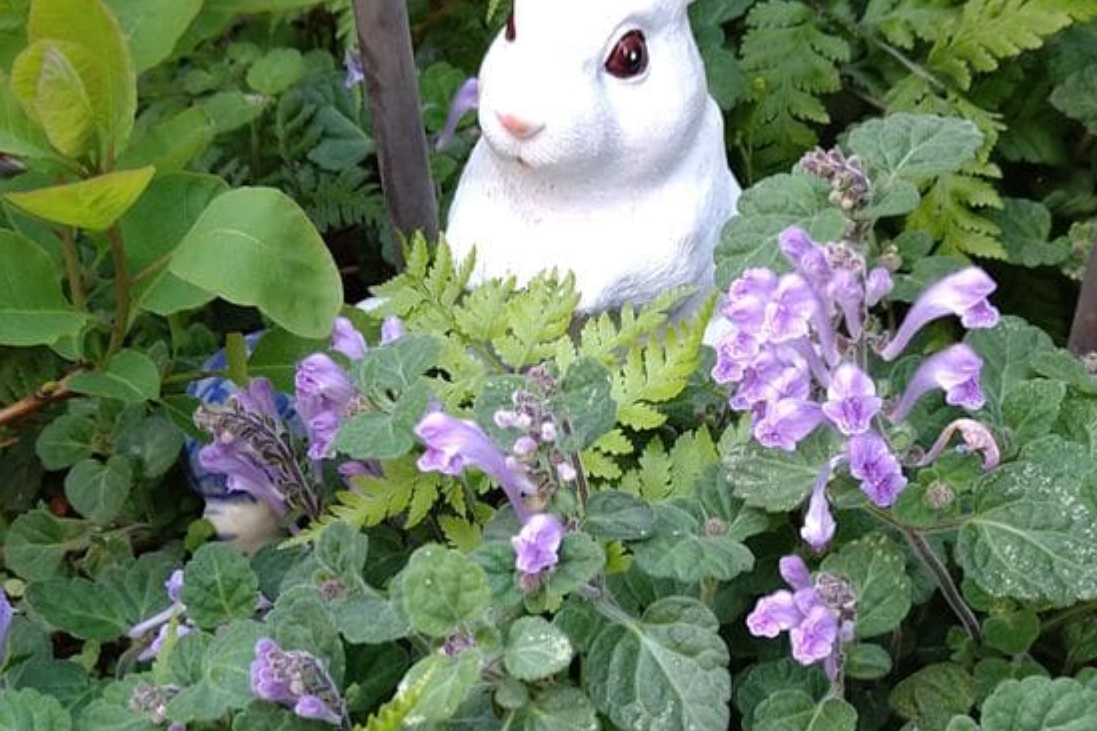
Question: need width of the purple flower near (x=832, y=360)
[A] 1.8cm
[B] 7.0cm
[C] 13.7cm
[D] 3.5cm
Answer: [B] 7.0cm

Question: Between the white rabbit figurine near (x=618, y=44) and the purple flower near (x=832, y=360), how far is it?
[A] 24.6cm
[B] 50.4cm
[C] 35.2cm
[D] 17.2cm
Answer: [D] 17.2cm

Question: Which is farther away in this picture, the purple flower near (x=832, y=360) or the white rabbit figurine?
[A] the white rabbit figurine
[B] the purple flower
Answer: [A] the white rabbit figurine

